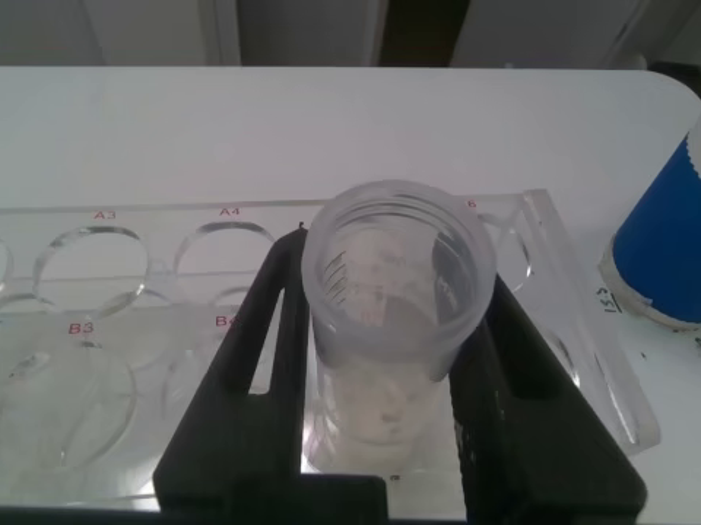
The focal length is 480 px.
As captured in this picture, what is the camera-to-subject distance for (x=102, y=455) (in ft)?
0.492

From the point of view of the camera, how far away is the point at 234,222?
0.702ft

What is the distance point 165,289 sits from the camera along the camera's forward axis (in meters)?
0.185

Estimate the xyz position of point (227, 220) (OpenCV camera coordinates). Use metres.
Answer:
(-0.056, -0.019, 0.214)

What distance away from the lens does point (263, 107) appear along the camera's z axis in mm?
259

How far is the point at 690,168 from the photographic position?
0.630ft

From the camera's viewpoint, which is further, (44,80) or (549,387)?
(44,80)

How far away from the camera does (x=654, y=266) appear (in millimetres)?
210

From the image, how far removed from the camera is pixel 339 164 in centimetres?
24.4

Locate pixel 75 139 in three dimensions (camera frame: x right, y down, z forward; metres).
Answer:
(-0.138, -0.062, 0.231)

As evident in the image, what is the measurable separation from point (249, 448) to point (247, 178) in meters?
0.180

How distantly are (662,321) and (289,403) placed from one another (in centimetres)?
20.2

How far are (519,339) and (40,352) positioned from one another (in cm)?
16.2

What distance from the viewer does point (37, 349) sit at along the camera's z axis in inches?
6.46

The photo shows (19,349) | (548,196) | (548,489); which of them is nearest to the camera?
(548,489)

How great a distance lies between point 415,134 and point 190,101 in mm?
124

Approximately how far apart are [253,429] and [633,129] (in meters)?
0.305

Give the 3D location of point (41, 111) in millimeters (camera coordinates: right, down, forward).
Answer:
(-160, -78, 238)

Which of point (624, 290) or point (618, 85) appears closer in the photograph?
point (624, 290)

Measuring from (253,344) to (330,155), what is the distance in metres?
0.173

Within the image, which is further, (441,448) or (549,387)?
(441,448)

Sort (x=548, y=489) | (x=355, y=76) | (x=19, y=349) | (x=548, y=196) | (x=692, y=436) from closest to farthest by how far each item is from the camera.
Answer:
(x=548, y=489)
(x=19, y=349)
(x=692, y=436)
(x=548, y=196)
(x=355, y=76)

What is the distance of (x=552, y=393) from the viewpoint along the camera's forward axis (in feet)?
0.266
